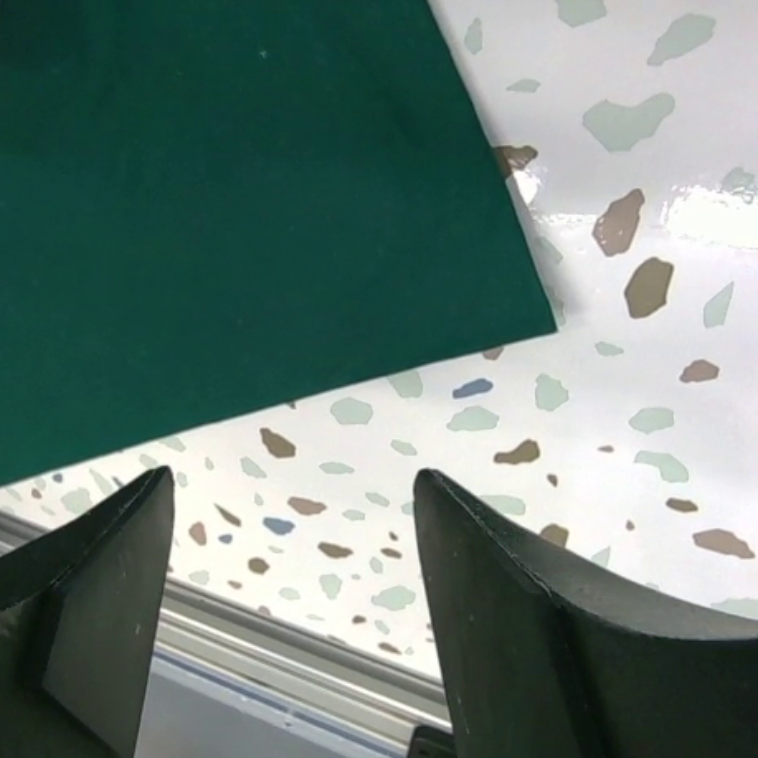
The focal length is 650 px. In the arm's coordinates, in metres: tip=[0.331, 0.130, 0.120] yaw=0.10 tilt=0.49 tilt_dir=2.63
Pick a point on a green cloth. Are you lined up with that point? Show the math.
Green cloth: at (232, 207)
Going straight down, the gripper lands at: (415, 298)
Offset right in the image ≈ -0.072 m
Offset up in the image ≈ 0.023 m
Image right, in the arm's axes = (cos(yaw), sin(yaw)) = (cos(0.10), sin(0.10)) = (0.995, 0.100)
Image up, in the arm's axes = (-sin(yaw), cos(yaw)) = (-0.100, 0.995)
Move = offset right × image right + offset up × image up = -0.072 × (0.995, 0.100) + 0.023 × (-0.100, 0.995) = (-0.074, 0.016) m
New position = tip + move = (0.331, 0.130) + (-0.074, 0.016) = (0.257, 0.146) m
Length of the move = √((-0.074)² + 0.016²) = 0.076 m
Lined up (within 0.02 m)? 0.076 ≥ 0.02, so no
